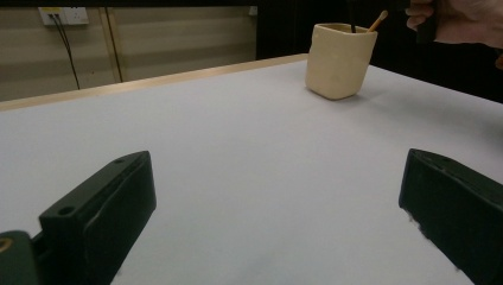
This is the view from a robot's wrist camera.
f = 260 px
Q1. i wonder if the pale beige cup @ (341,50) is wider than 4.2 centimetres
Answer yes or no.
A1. yes

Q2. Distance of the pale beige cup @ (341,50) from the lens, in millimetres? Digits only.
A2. 392

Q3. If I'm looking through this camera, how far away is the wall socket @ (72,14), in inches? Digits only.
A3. 45

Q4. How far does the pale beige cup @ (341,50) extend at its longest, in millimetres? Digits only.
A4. 141

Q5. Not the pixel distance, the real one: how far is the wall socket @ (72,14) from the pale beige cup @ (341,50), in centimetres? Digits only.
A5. 128

